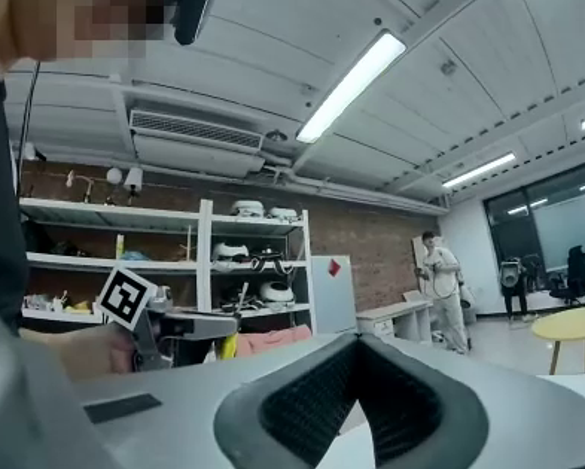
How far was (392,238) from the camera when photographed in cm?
394.5

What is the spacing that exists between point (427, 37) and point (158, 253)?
310.3 centimetres

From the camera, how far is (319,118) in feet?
5.766

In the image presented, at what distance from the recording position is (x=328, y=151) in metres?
2.952

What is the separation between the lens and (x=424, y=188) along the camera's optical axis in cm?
401.4

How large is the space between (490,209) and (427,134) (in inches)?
119.27

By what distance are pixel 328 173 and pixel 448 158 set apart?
193.1 centimetres

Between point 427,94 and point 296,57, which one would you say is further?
point 427,94

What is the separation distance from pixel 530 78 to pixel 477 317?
177.01 inches

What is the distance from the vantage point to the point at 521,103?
4.942 ft

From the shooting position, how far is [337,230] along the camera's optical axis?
3507 mm

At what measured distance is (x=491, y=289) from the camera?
335.0 cm

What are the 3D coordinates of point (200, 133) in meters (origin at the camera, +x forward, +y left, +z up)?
(2.159, 0.948, 0.973)

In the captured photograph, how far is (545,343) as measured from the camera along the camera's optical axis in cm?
155.4

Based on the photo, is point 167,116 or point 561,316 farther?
point 167,116

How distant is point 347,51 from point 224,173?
1.946 meters

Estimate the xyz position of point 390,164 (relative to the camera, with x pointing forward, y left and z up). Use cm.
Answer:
(321.7, -151.1, 112.4)

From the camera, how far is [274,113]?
2.261 meters

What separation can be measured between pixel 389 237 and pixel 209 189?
3095mm

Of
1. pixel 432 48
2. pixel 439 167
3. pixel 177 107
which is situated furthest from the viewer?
pixel 439 167

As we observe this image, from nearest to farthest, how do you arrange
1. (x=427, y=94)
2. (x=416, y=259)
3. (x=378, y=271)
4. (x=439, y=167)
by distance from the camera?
(x=427, y=94), (x=439, y=167), (x=378, y=271), (x=416, y=259)

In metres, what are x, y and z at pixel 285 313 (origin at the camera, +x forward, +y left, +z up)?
(2.783, 0.116, -0.973)
